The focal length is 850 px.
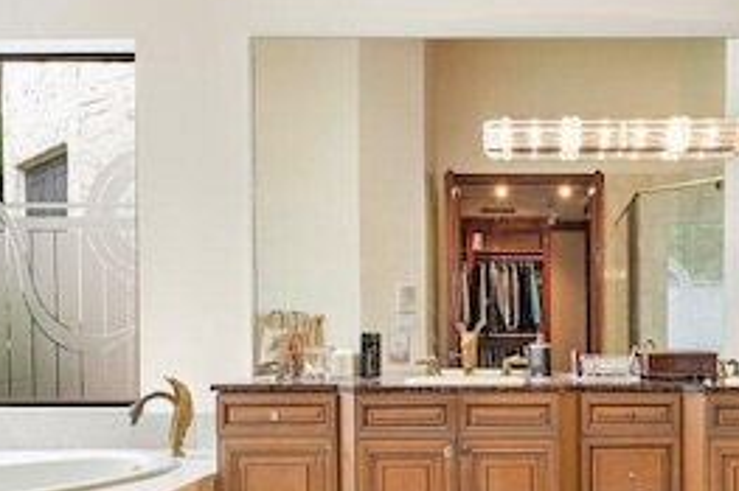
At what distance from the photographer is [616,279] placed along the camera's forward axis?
3.72 meters

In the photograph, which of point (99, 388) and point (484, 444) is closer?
point (484, 444)

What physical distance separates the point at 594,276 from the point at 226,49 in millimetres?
1930

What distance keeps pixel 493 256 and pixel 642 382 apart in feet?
3.02

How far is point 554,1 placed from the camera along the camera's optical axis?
12.6 ft

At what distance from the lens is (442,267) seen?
3.85 m

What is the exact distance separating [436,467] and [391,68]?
5.89ft

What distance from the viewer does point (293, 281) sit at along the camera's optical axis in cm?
395

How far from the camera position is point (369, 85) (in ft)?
13.1

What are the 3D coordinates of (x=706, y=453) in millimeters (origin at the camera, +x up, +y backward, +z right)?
(-812, -3092, 1320)

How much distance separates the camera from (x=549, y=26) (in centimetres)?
383

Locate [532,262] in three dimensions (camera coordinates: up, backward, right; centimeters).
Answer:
(-8, -382, 76)

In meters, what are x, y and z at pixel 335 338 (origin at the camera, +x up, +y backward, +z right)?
(-0.42, -3.88, -0.13)

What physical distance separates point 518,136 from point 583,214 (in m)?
0.46

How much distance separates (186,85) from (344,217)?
904 millimetres

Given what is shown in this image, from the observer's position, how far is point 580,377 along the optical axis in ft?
11.4

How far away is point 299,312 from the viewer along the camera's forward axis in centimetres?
392

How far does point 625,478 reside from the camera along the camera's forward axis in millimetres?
3204

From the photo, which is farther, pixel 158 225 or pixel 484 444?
pixel 158 225

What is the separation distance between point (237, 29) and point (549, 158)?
1501 mm
